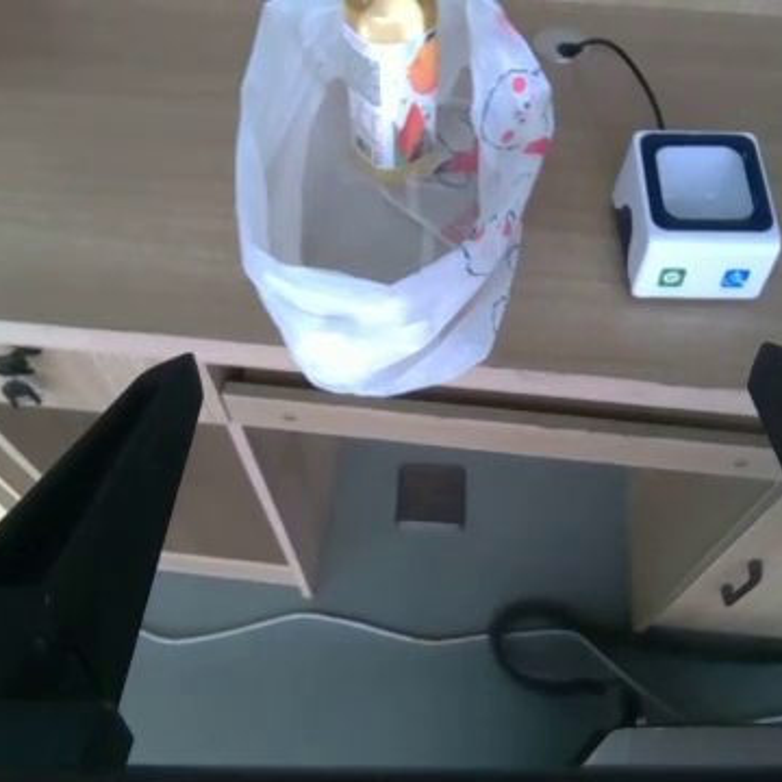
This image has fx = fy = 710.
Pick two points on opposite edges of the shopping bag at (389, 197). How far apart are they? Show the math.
True size ≈ 18.5 cm
Edge pixels: (237, 197), (528, 197)
Size in pixels = 528 − 237 = 291 px
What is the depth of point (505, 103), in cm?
55.5
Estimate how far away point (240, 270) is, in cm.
52.7
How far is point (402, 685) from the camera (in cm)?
104.7
